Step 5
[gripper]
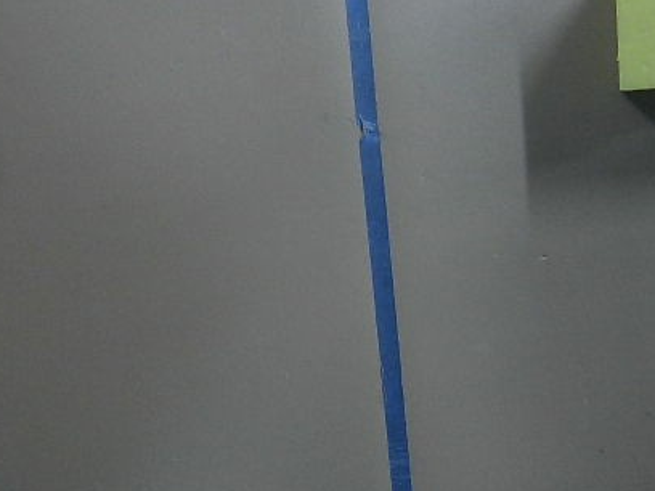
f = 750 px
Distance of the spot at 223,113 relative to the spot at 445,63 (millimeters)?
104 mm
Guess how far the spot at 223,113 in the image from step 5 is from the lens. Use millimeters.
340 mm
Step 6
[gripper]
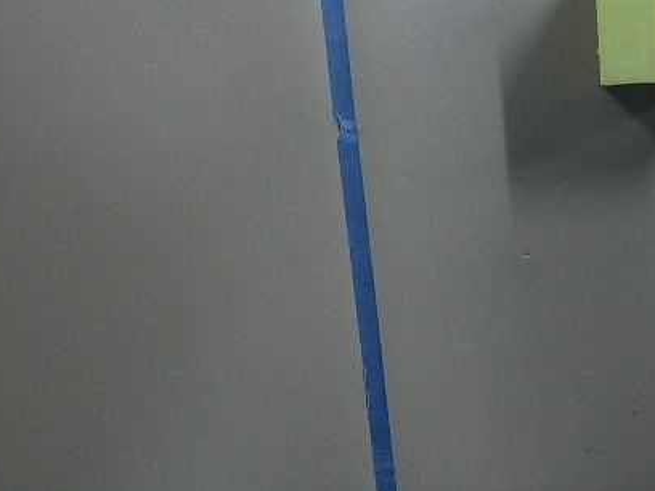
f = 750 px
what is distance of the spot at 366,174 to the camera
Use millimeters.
341 mm
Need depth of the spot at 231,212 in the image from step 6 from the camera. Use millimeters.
343 mm
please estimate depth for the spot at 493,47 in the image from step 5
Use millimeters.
336 mm
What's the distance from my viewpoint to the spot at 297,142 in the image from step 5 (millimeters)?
343 mm
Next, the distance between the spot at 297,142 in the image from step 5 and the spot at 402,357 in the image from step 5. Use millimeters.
115 mm
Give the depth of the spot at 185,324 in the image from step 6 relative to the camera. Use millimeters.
353 mm
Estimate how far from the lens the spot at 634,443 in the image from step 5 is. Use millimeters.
373 mm
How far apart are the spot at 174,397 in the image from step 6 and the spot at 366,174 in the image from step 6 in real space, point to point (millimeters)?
141 mm
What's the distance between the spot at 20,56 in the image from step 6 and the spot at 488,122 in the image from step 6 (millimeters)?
212 mm
